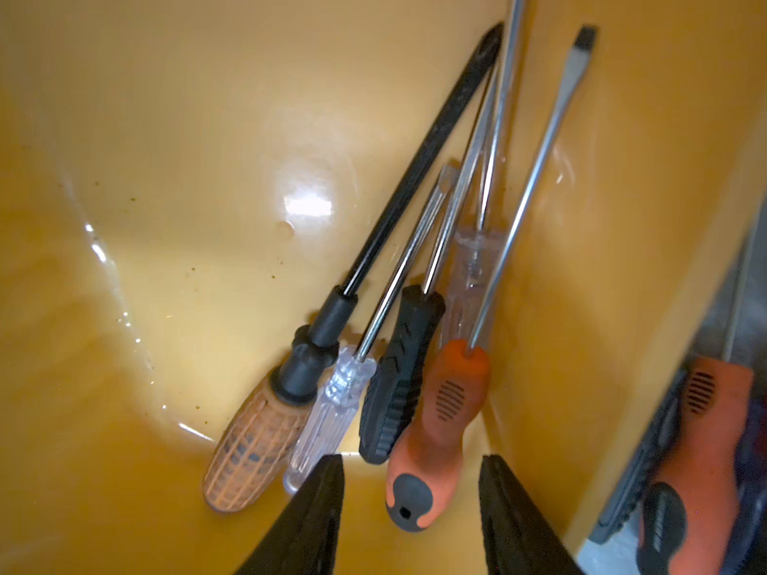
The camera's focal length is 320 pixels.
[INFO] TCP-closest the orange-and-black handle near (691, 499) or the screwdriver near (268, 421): the screwdriver
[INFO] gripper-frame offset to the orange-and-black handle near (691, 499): right 0.097 m / down 0.021 m / forward 0.006 m
